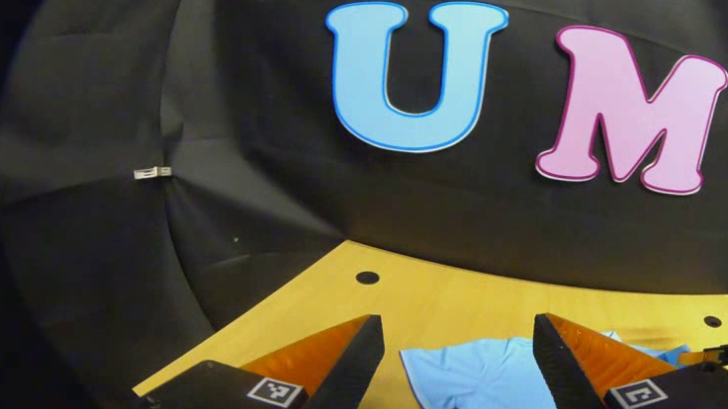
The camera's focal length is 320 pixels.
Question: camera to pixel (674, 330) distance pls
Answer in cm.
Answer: 37.3 cm.

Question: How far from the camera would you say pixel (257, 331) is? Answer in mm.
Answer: 531 mm.

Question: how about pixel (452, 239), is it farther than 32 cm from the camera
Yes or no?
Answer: Yes.

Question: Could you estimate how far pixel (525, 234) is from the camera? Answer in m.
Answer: 0.564 m.

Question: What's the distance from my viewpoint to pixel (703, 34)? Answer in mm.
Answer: 211 mm.

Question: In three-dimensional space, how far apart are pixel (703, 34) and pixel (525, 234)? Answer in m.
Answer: 0.582 m.

